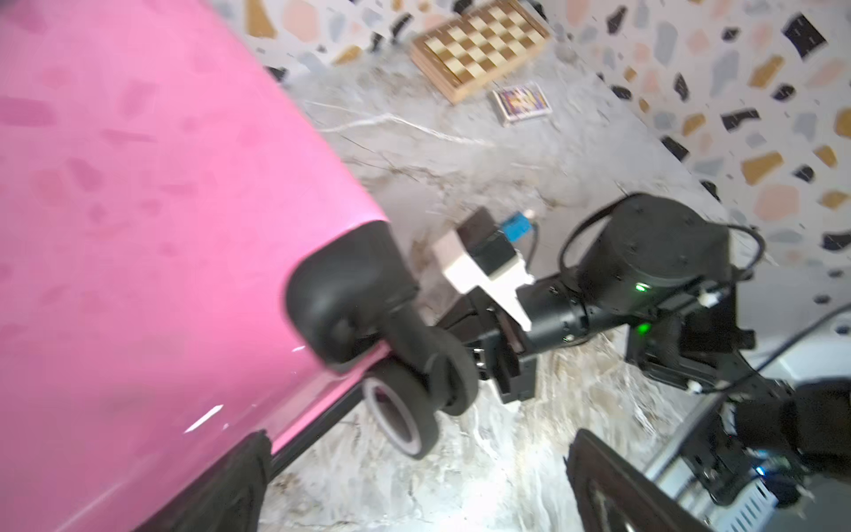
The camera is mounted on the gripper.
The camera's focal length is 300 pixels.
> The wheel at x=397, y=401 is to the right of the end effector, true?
no
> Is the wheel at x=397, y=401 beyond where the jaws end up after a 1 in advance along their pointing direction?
yes
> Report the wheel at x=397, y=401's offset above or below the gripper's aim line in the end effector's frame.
down by 1.3 in
